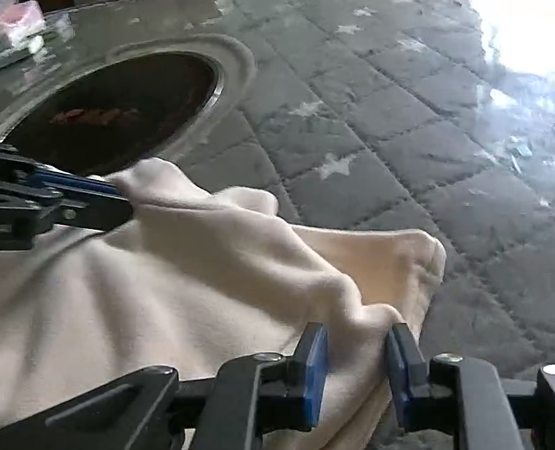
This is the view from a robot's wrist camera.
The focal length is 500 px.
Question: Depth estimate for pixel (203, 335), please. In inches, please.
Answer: 6.6 in.

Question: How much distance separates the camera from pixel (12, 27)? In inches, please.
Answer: 25.3 in.

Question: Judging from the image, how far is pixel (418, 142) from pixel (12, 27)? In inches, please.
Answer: 26.3 in.

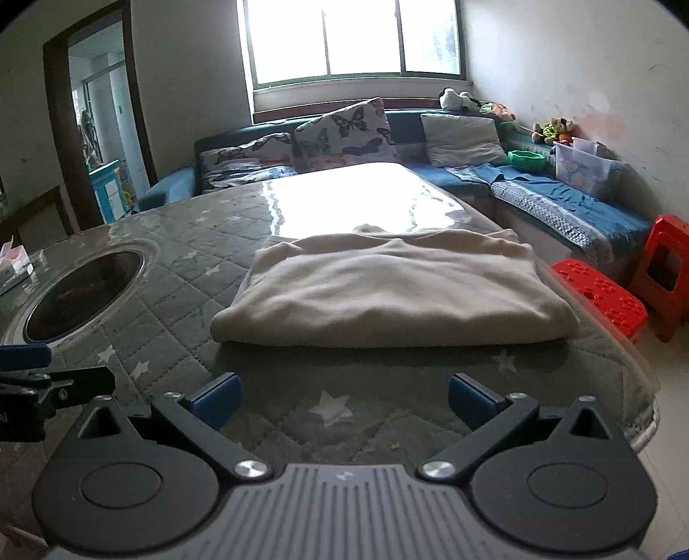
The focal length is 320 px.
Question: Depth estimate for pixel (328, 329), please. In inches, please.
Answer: 8.6 in.

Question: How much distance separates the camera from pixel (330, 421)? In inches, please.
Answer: 7.0 in.

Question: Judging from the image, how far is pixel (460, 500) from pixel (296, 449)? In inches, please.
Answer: 5.3 in.

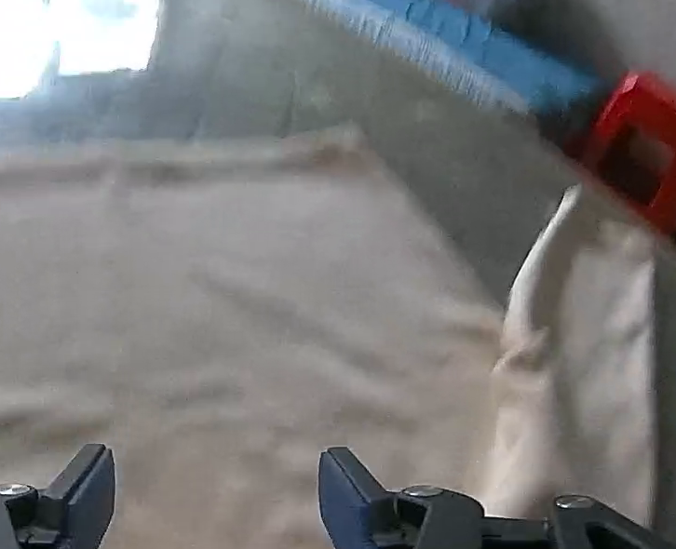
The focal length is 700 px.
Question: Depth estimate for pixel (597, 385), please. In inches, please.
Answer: 12.6 in.

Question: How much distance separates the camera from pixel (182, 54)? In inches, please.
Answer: 18.5 in.

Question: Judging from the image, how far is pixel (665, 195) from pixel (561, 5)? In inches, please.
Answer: 29.0 in.

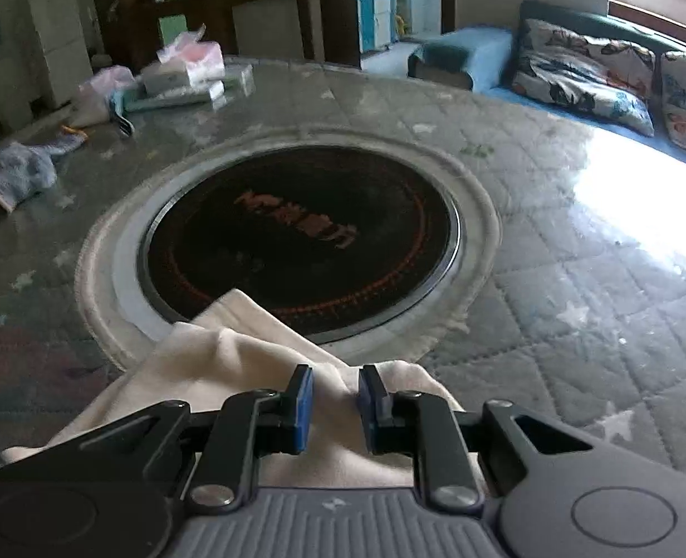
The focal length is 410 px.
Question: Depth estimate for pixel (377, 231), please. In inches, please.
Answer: 11.1 in.

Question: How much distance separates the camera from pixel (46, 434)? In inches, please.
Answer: 6.7 in.

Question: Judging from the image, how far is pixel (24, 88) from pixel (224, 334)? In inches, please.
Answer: 178.6 in.

